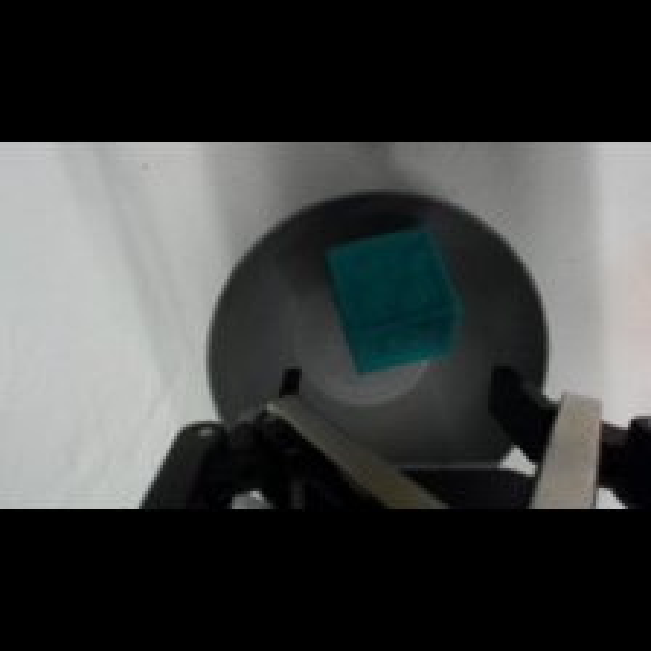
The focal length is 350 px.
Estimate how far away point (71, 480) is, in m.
0.261
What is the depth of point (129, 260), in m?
0.230
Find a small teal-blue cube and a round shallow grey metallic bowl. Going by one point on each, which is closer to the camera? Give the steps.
Small teal-blue cube: at (396, 300), depth ≈ 16.9 cm
Round shallow grey metallic bowl: at (277, 312), depth ≈ 22.2 cm
Compare the depths: 16.9 < 22.2
Closer: small teal-blue cube
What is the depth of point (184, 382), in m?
0.246
